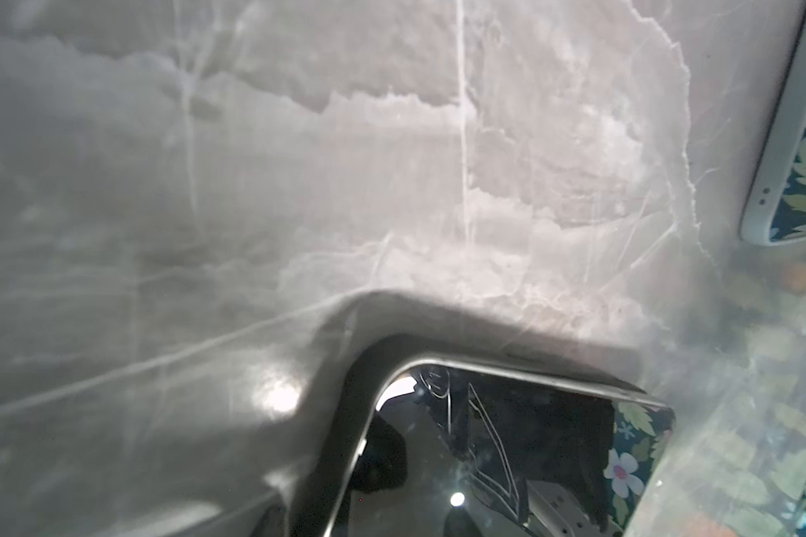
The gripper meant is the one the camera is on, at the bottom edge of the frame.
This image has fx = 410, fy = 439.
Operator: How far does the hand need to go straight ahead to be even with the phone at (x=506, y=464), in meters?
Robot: 0.023 meters
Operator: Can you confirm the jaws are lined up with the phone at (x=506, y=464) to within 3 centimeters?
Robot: no
